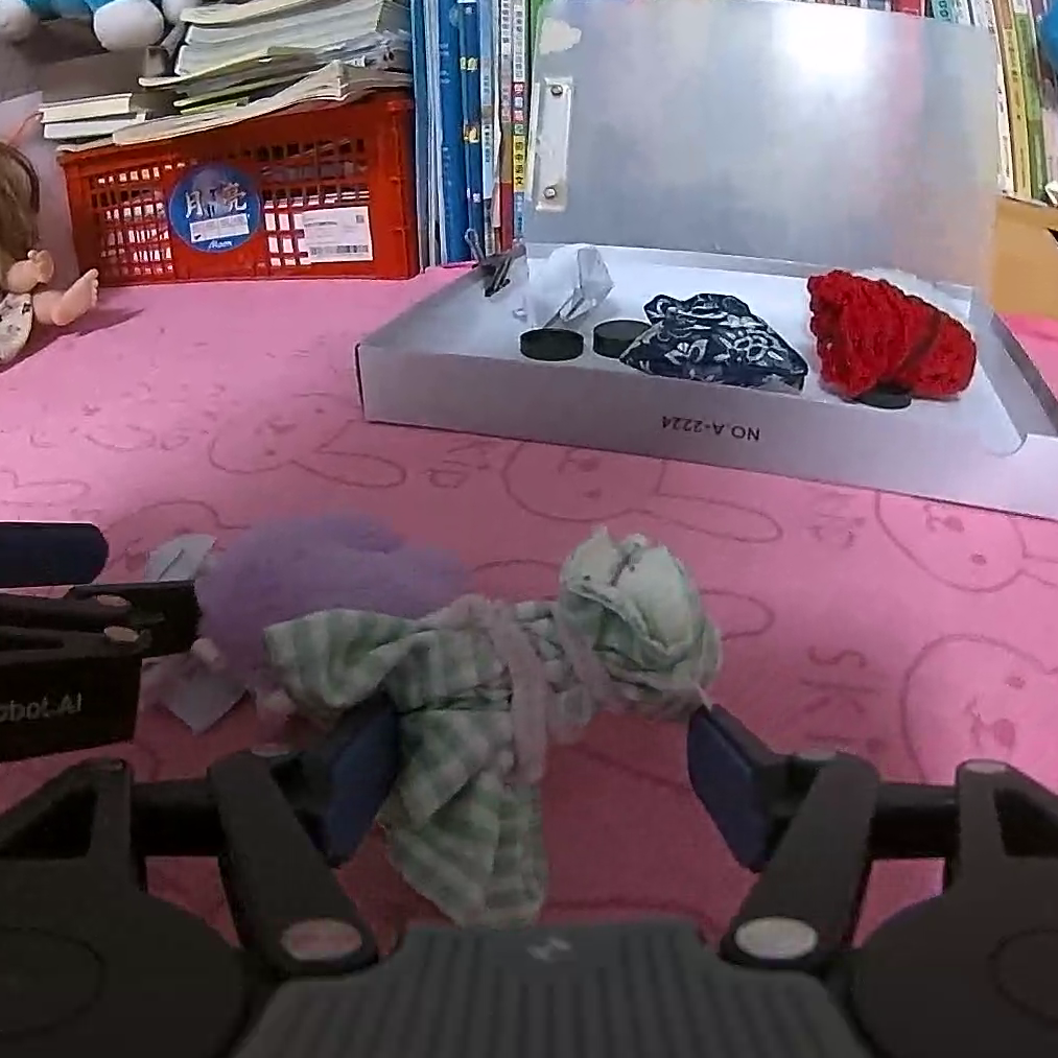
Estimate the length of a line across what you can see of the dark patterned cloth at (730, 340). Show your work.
Physical size ≈ 6.7 cm
Edge pixels: (645, 329), (794, 349)
Size in the image = √((794 - 645)² + (349 - 329)²) = 150 px
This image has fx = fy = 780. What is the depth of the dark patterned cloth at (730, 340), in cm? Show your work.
Depth = focal length × physical size / size in the image = 780 × 6.7 / 150 = 34.8 cm
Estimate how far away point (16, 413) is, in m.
0.382
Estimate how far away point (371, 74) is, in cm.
45.0
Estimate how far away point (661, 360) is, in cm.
32.5
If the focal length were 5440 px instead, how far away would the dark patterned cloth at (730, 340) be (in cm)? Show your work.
Depth = focal length × physical size / size in the image = 5440 × 6.7 / 150 = 243.0 cm
